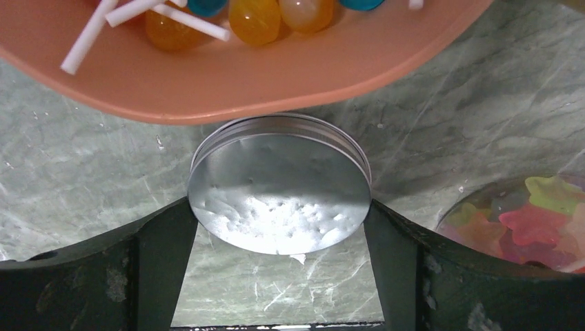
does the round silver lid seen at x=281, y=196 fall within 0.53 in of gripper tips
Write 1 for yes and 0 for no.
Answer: 0
